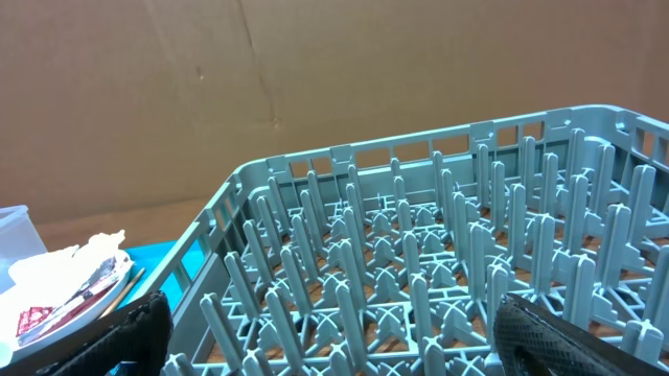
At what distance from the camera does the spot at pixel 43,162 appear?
Estimated at 0.668 m.
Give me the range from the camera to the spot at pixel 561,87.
Its depth is about 0.527 m.
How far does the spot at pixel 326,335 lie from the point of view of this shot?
Its depth is about 0.291 m.
